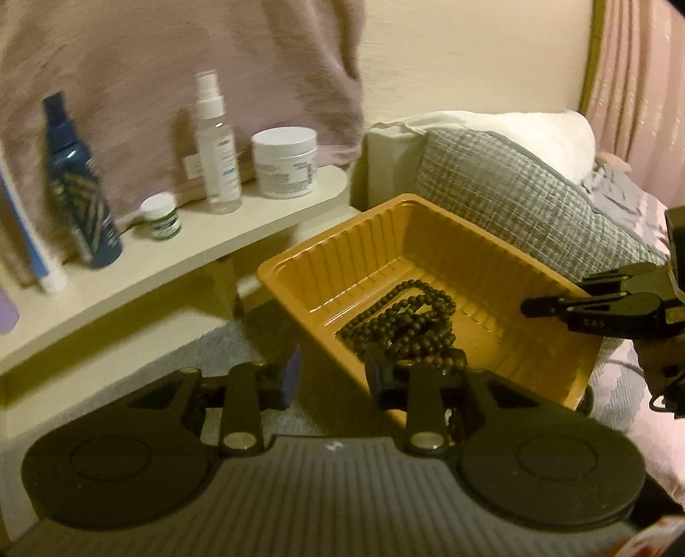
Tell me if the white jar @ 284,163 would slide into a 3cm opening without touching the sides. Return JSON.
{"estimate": false}
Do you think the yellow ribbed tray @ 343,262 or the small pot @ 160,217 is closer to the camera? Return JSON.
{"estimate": "small pot"}
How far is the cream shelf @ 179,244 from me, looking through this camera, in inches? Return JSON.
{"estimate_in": 9.6}
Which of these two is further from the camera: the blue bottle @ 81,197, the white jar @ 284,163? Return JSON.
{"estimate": "white jar"}
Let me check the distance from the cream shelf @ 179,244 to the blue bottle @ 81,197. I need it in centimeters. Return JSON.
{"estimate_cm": 9.5}
